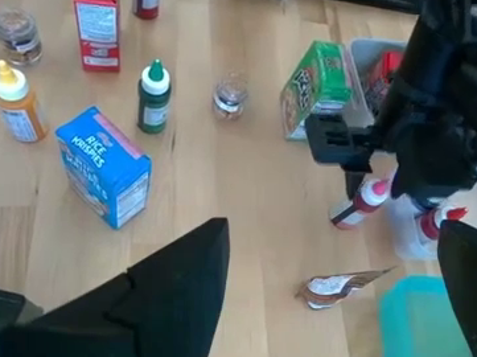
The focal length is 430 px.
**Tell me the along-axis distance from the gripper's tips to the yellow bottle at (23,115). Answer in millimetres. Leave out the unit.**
311

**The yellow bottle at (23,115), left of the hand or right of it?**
left

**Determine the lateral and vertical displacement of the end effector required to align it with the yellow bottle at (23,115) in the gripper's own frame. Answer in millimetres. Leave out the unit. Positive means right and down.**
-280, 45

